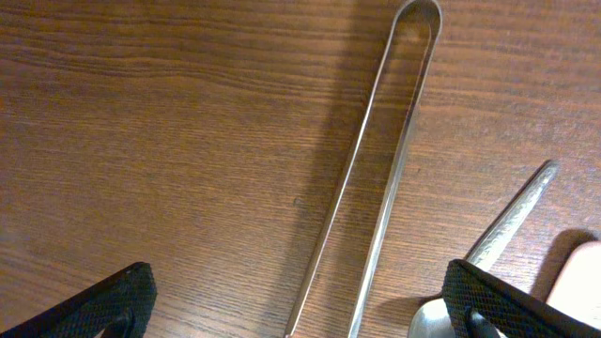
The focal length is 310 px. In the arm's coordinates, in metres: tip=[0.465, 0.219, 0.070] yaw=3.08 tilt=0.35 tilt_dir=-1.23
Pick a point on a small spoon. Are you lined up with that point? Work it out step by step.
Small spoon: pixel (430, 325)
Going straight down, the gripper lands at: (320, 211)
Error right in the picture ≈ 0.064 m
Error up in the picture ≈ -0.065 m
Picture right, in the arm's axes = (cos(yaw), sin(yaw)) = (cos(3.08), sin(3.08)) = (-0.998, 0.062)
Picture up, in the arm's axes = (-sin(yaw), cos(yaw)) = (-0.062, -0.998)
Move = error right × picture right + error up × picture up = 0.064 × (-0.998, 0.062) + (-0.065) × (-0.062, -0.998) = (-0.060, 0.069) m
New position = tip + move = (0.465, 0.219) + (-0.060, 0.069) = (0.405, 0.288) m
Length of the move = √((-0.060)² + 0.069²) = 0.091 m
Lined up (within 0.02 m)? 0.091 ≥ 0.02, so no
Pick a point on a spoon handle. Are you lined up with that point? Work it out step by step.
Spoon handle: pixel (486, 250)
Going straight down, the gripper lands at: (320, 211)
Error right in the picture ≈ 0.090 m
Error up in the picture ≈ -0.017 m
Picture right, in the arm's axes = (cos(yaw), sin(yaw)) = (cos(3.08), sin(3.08)) = (-0.998, 0.062)
Picture up, in the arm's axes = (-sin(yaw), cos(yaw)) = (-0.062, -0.998)
Move = error right × picture right + error up × picture up = 0.090 × (-0.998, 0.062) + (-0.017) × (-0.062, -0.998) = (-0.089, 0.023) m
New position = tip + move = (0.465, 0.219) + (-0.089, 0.023) = (0.376, 0.242) m
Length of the move = √((-0.089)² + 0.023²) = 0.092 m
Lined up (within 0.02 m)? 0.092 ≥ 0.02, so no
